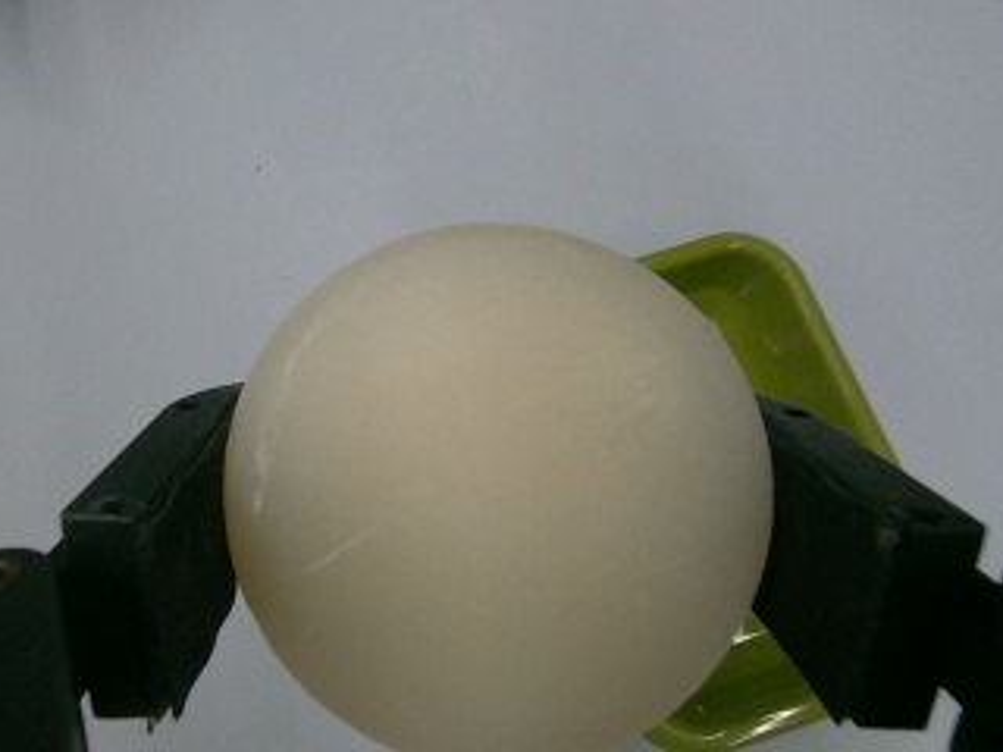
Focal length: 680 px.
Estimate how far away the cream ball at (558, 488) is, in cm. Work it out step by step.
Actual size: about 6.3 cm
Edges: (227, 488), (769, 488)
Size in pixels = 769 - 227 = 542 px
Depth = focal length * actual size / size in pixels = 680 * 6.3 / 542 = 7.9 cm
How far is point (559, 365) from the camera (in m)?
0.07
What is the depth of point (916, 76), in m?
0.25
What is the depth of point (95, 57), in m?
0.27
